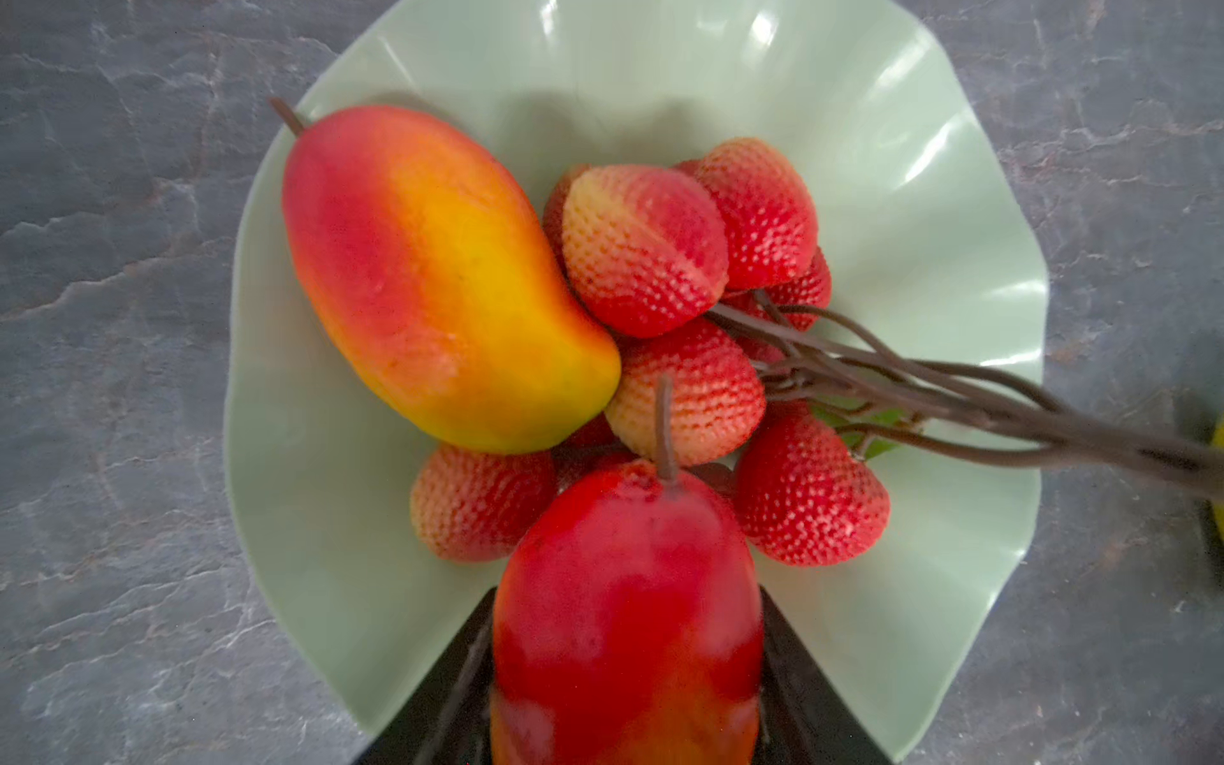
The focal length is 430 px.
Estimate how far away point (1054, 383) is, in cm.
21.3
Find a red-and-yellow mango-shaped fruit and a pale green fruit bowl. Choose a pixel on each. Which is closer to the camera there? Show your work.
Red-and-yellow mango-shaped fruit: at (452, 317), depth ≈ 7.8 cm
Pale green fruit bowl: at (563, 81), depth ≈ 12.4 cm
Comparison: 7.8 < 12.4
Closer: red-and-yellow mango-shaped fruit
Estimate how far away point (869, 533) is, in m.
0.113
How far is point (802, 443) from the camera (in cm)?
11.4
